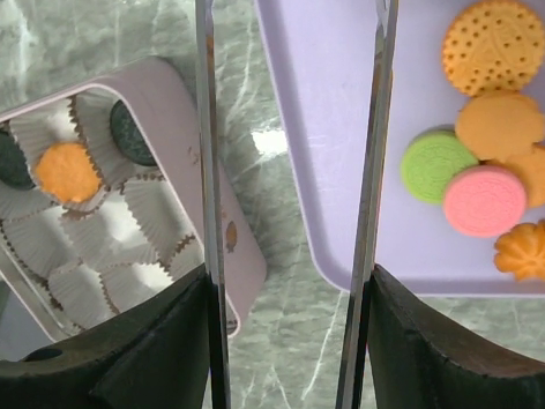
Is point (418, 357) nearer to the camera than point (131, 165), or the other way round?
Point (418, 357)
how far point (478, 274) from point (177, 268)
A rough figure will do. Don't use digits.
Two hundred seven millimetres
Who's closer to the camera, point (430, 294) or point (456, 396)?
Point (456, 396)
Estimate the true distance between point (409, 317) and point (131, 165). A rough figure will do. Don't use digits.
Two hundred fifty-one millimetres
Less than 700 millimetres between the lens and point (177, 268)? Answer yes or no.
Yes
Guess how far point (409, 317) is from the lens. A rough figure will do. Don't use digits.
Ninety-four millimetres
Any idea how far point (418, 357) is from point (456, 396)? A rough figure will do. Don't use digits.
Twenty millimetres
